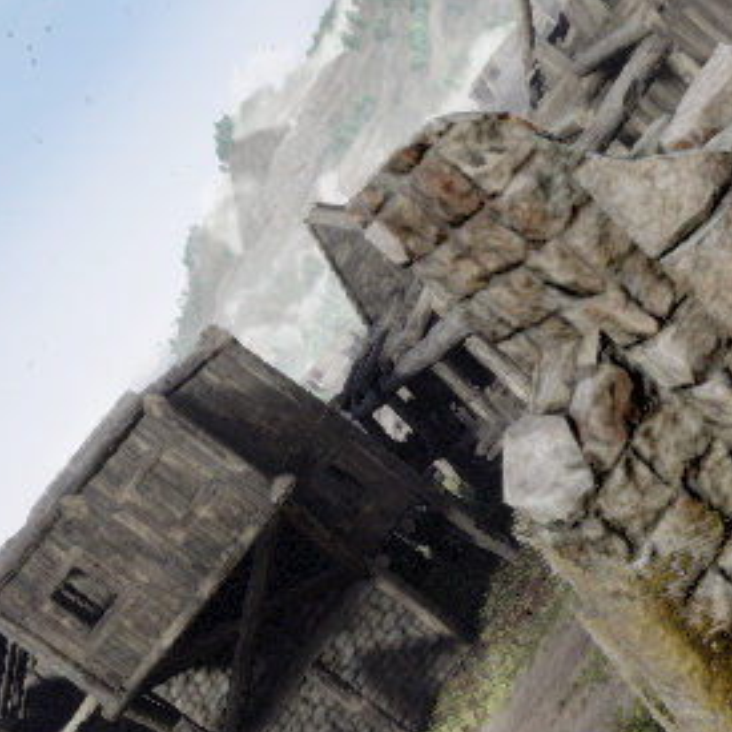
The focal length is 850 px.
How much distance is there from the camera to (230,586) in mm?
17065

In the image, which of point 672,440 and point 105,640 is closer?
point 672,440

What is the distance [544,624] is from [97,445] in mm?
8729

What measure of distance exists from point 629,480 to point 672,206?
1378mm

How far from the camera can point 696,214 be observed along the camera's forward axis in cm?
427

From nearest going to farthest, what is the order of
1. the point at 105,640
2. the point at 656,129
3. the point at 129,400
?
the point at 656,129, the point at 105,640, the point at 129,400

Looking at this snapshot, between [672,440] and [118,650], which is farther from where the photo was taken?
[118,650]

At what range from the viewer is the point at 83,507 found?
14.8m

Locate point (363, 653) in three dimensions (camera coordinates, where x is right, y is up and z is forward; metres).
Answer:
(-0.08, -6.15, 17.25)

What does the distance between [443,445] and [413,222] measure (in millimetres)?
17583

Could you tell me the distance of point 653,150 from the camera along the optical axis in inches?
223

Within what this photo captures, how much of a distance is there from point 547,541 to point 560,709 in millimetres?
9050

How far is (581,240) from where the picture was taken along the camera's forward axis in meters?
4.36

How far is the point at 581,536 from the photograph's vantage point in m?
4.62

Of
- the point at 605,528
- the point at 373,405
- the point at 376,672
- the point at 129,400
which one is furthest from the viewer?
the point at 373,405

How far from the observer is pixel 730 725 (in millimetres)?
4420

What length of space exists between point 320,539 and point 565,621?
497cm

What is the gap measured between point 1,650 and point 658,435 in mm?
17577

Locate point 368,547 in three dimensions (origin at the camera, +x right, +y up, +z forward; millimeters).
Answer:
(49, -3977, 17956)

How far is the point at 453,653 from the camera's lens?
17.7 metres

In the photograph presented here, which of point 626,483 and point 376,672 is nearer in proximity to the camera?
point 626,483

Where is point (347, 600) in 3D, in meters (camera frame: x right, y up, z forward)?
(-0.41, -4.99, 17.35)

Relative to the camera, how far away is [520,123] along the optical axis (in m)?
4.40
